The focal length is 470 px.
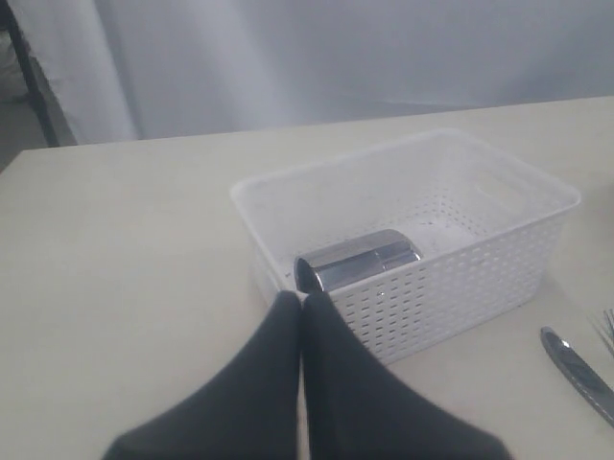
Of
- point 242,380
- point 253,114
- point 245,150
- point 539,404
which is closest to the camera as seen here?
point 242,380

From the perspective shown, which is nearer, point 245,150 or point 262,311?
point 262,311

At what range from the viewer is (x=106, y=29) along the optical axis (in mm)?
659

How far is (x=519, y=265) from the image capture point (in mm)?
332

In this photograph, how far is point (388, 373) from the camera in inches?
3.00

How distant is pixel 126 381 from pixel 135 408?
25 millimetres

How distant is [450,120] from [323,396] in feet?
2.121

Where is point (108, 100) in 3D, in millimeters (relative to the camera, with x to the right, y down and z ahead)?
(-291, -161, 704)

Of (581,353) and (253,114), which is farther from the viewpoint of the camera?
(253,114)

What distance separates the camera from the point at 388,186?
1.425ft

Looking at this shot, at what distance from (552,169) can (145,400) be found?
0.477 metres

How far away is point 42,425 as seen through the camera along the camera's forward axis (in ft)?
0.995

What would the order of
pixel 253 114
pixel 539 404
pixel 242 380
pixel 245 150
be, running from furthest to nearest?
1. pixel 253 114
2. pixel 245 150
3. pixel 539 404
4. pixel 242 380

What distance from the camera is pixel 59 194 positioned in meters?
0.552

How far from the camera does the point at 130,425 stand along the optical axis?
0.300 metres

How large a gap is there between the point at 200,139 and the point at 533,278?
464 mm

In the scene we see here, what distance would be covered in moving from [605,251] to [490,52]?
47.5 cm

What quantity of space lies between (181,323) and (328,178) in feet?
0.545

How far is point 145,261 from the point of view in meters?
0.439

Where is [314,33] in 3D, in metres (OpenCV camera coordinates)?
(0.014, -0.269, 0.726)

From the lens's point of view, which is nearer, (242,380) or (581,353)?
(242,380)

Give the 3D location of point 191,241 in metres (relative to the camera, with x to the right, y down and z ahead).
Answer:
(-0.111, 0.032, 0.459)

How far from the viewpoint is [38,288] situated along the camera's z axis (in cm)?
41.4
